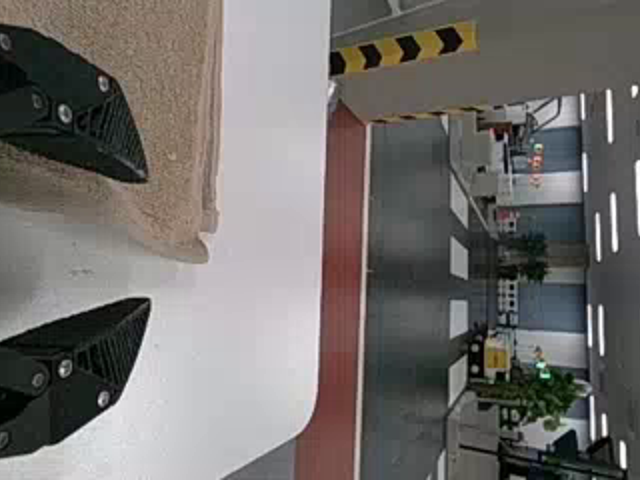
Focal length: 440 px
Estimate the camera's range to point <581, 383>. 10.20m
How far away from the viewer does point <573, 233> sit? 13.44m
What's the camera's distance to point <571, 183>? 13.31m
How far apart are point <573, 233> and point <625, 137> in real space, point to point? 5.66m
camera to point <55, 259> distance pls 0.19m
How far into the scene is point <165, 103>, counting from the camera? 0.26m
